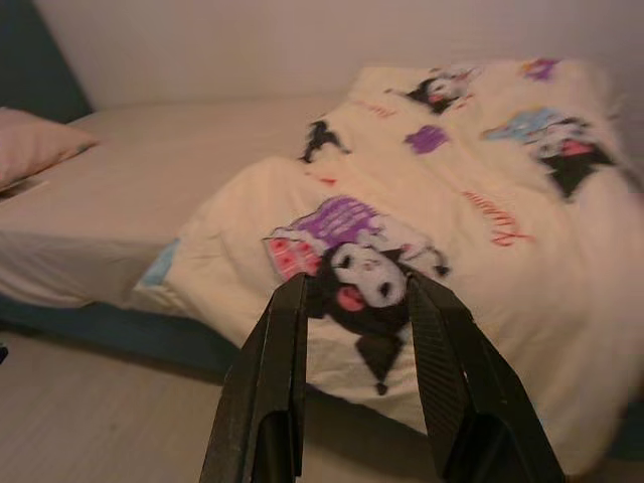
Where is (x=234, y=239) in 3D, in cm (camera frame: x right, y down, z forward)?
(-13.3, 0.4, 63.1)

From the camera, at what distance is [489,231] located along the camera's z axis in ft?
1.79

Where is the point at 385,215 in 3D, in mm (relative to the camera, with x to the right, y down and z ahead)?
(91, -30, 586)

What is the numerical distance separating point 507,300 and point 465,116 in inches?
20.27

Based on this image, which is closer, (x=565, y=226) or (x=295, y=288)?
(x=295, y=288)

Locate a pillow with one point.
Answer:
(35, 142)

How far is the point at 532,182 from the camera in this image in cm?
60.1

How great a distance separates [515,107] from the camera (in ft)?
2.77

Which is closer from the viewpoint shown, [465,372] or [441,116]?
[465,372]

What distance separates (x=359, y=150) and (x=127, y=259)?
514mm

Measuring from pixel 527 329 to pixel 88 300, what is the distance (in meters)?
0.91

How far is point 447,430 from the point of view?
0.08 meters

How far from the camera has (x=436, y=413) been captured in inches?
3.26

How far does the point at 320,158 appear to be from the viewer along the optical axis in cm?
80.7

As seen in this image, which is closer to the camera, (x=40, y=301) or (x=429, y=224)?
(x=429, y=224)

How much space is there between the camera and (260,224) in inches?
24.98

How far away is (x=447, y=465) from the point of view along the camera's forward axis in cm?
7.6

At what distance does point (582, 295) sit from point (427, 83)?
744 mm
